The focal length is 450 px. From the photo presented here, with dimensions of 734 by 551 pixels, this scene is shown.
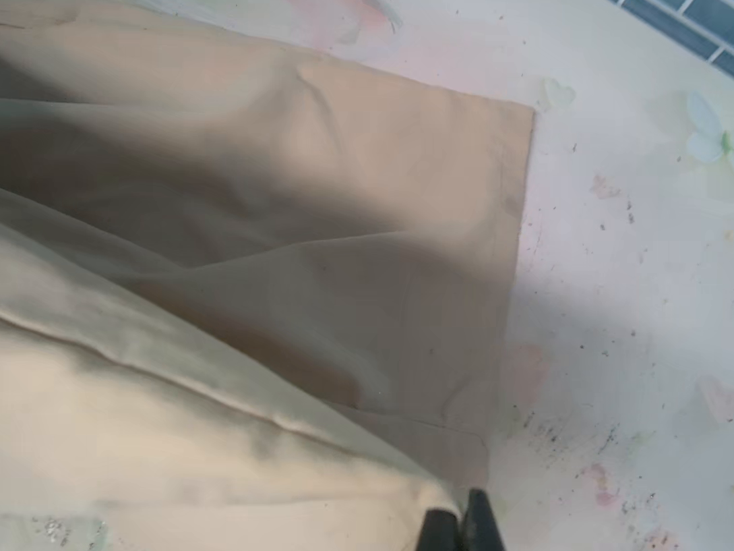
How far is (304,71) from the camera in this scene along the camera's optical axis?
1.327 ft

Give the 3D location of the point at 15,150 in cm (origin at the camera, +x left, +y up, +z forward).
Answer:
(23.0, 8.0, 35.4)

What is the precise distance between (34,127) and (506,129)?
1.170 feet

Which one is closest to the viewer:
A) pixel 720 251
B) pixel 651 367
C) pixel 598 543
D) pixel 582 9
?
pixel 598 543

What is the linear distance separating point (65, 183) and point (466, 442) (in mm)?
323

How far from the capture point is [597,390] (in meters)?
0.33

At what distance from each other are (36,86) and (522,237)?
1.255 feet

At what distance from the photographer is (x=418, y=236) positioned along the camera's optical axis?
36.4cm

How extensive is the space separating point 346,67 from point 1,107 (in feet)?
0.80

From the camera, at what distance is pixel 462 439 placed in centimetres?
32.1

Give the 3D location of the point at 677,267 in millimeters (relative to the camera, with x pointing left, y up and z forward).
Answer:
(-280, 6, 368)

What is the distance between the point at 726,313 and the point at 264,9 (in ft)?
1.59

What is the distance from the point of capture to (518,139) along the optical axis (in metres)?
0.40

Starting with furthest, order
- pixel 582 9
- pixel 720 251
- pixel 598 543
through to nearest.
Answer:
pixel 582 9
pixel 720 251
pixel 598 543

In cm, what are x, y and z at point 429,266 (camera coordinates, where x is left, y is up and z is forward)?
(-5.2, 0.7, 35.8)

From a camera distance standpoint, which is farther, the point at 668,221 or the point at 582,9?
the point at 582,9

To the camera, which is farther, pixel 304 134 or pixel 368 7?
pixel 368 7

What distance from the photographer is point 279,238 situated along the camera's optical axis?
356mm

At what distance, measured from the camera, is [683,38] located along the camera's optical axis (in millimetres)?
462

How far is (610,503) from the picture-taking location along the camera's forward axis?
0.31 m

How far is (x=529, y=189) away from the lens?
0.38 metres

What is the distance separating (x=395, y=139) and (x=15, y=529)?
1.101ft

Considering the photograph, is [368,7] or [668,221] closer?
[668,221]
